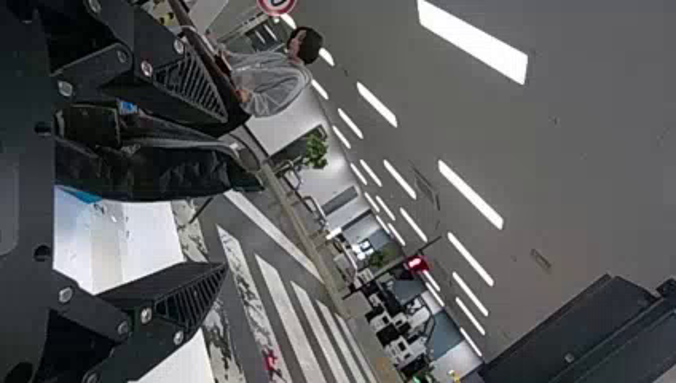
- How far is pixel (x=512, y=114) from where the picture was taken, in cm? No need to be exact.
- ~291 cm
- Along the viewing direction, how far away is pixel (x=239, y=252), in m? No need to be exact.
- ~3.50 m
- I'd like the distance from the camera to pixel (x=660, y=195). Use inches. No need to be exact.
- ~82 in
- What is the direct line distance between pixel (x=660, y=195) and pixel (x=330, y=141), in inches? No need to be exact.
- ~219 in
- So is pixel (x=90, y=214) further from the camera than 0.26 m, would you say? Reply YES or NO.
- YES
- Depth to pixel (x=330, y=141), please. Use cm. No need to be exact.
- ~710 cm
